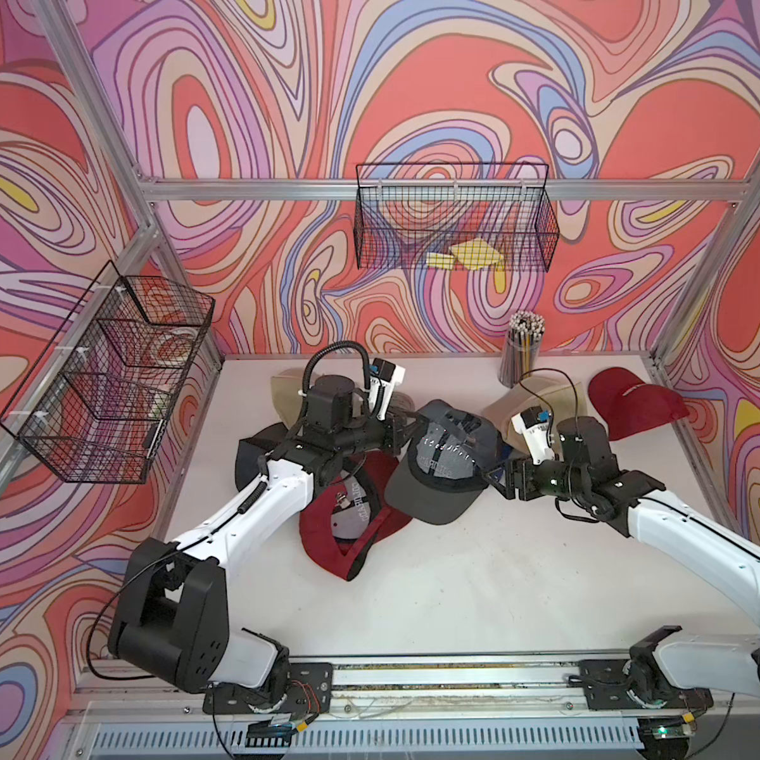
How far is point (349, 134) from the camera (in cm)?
86.3
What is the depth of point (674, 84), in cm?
79.4
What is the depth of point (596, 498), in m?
0.630
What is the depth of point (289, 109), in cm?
82.6
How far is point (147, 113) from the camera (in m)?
0.816
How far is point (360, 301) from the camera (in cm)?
114.8
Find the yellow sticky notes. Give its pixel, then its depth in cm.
(473, 253), 92.3 cm
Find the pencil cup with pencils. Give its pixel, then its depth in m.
(522, 342), 1.046 m
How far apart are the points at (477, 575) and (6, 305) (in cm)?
85.4
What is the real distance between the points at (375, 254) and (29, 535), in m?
0.800
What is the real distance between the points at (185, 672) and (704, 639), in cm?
60.4
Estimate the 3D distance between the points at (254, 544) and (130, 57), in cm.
81.1
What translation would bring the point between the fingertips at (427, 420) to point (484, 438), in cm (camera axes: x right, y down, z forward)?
10.2, 3.4, 2.2
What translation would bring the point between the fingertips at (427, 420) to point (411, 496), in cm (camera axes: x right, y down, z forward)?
-2.7, 15.1, 8.8
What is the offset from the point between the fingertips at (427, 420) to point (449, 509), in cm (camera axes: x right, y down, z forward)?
4.6, 18.1, 11.3
